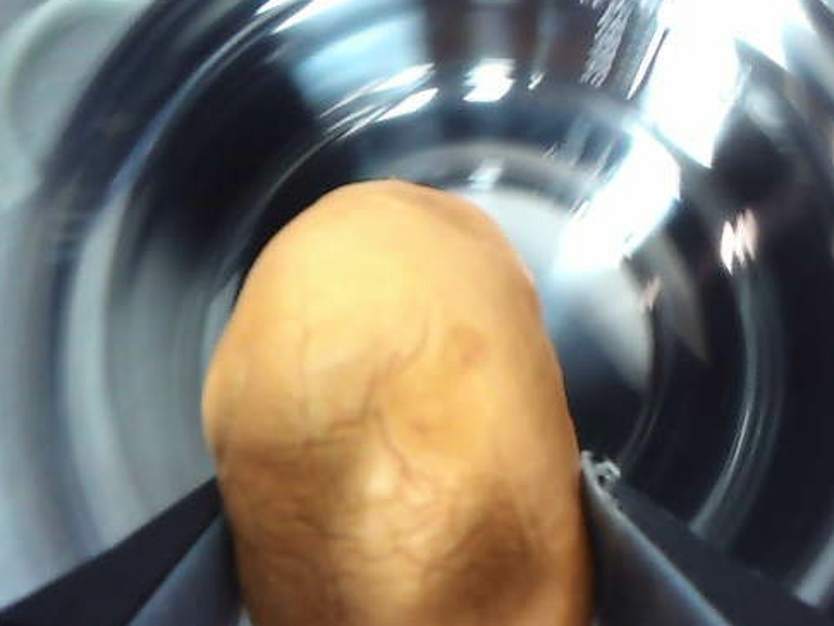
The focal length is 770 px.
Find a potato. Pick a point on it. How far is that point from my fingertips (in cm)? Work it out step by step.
Where the fingertips would meet: pixel (429, 480), depth ≈ 13.4 cm
Potato: pixel (391, 437), depth ≈ 9.4 cm
Ahead = object depth - fingertip depth = 9.4 - 13.4 = -4.0 cm
Right of the fingertips ≈ -0.5 cm
Down from the fingertips ≈ -1.3 cm
Distance = √(ahead² + right² + down²) = √((-4.0)² + (-0.5)² + (-1.3)²) = 4.2 cm
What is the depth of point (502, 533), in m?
0.098
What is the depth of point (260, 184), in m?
0.280
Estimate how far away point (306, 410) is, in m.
0.094
